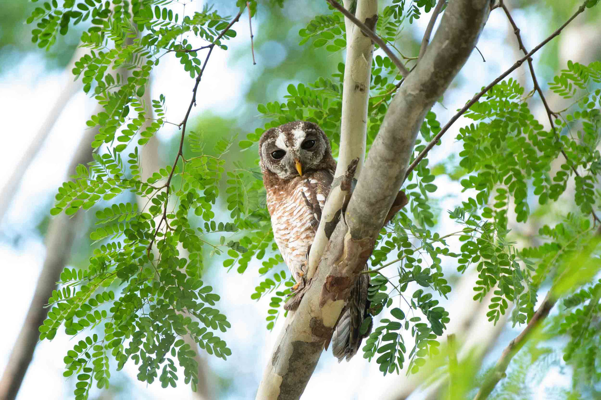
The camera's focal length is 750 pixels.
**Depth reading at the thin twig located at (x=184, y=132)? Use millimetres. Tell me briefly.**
Its depth is about 1029 mm.

